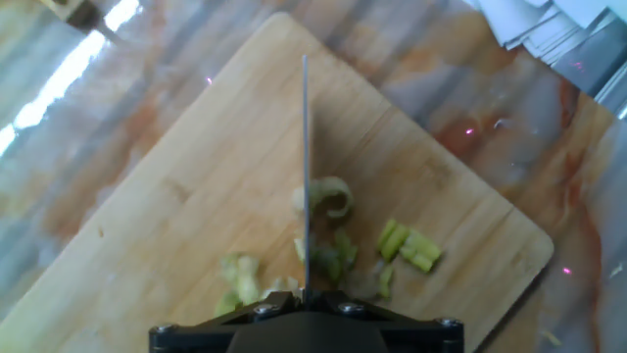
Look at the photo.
Is the surface at (375, 294) more than 61cm from where the picture was taken?
=> no
What distance separates the surface at (73, 113) from the camera, in cm? Number only.
=> 29.9
Find the distance between the surface at (118, 66) and the camera. Measure in cm. Number only.
=> 30.0
Distance from camera to the surface at (471, 137): does it exceed 20cm?
=> yes
How far is the surface at (544, 201) from me, looking through this camera, in cm? Number only.
=> 29.5
